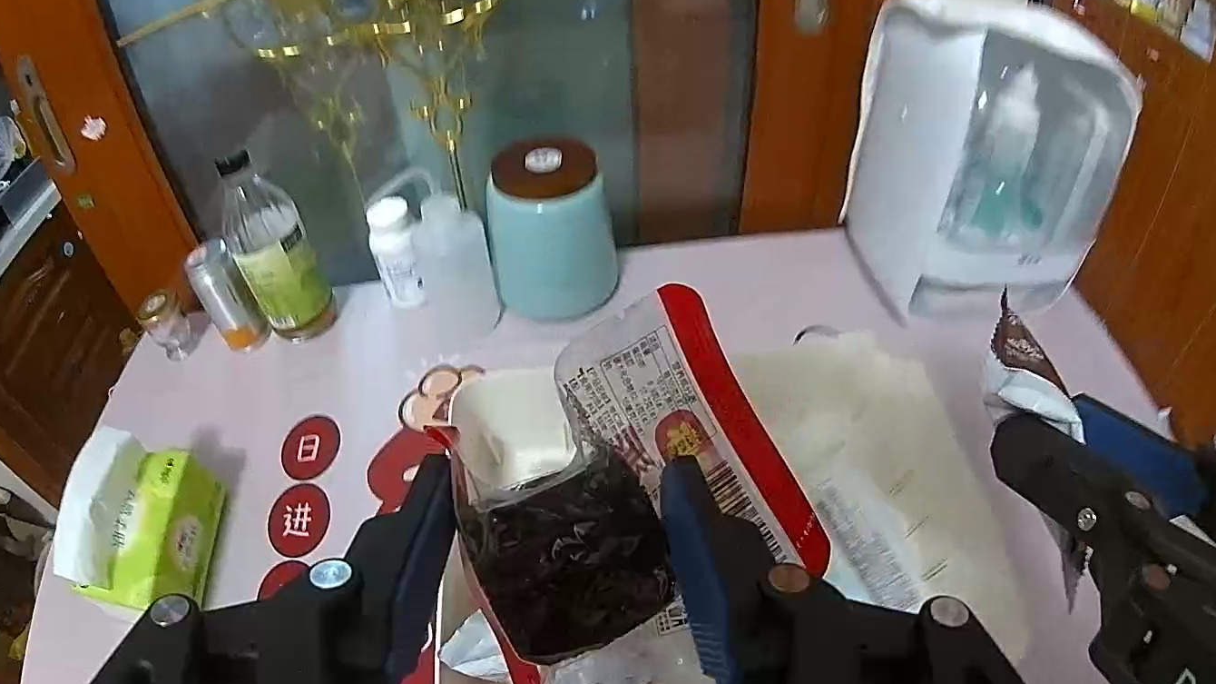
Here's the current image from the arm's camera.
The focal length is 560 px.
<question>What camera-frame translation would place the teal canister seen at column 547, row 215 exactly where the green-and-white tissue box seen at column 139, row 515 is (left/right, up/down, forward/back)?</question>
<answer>29.6 centimeters left, 22.3 centimeters down, 11.9 centimeters back</answer>
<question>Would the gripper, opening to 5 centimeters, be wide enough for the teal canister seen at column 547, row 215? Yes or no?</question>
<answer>No</answer>
